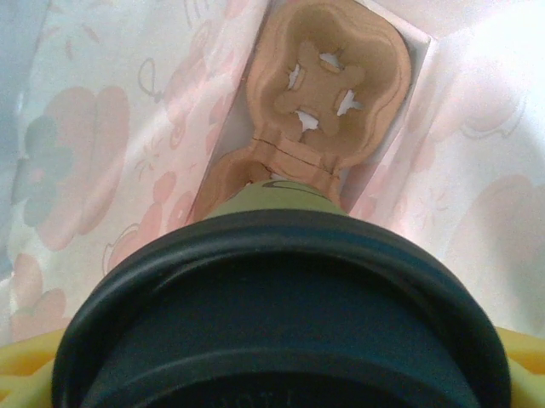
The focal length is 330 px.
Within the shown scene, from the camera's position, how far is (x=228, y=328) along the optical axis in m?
0.047

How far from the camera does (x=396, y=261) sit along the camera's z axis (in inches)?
2.14

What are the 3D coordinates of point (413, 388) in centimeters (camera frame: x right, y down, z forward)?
(1.9, 2.5, 4.6)

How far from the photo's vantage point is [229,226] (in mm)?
55

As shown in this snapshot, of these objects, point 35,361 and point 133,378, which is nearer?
point 133,378

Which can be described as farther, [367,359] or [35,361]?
[35,361]

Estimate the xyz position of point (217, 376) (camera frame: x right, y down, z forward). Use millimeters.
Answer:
(-7, 23, 44)

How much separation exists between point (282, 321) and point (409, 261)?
0.024 metres

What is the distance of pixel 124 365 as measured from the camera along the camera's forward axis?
49mm

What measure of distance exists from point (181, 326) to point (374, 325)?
0.095ft

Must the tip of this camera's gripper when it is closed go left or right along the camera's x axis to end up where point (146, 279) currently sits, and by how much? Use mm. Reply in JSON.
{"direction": "left", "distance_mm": 23}

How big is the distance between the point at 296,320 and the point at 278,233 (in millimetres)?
14

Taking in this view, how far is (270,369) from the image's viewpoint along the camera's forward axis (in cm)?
4.4

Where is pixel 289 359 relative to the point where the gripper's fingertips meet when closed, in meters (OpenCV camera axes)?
(0.001, -0.015, -0.049)

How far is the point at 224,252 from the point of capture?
0.053 metres

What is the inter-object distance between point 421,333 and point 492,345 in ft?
0.064

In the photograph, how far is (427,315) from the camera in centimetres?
5.9

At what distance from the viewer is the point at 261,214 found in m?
0.059

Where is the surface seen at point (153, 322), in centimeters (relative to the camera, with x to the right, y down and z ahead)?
(-1.9, 1.9, 5.3)

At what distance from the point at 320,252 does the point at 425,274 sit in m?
0.018

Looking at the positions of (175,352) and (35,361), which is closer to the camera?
(175,352)

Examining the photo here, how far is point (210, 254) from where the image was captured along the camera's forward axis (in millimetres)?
54

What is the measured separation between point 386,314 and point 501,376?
1.03 inches

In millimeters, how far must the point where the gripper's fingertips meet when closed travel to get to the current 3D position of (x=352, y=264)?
46
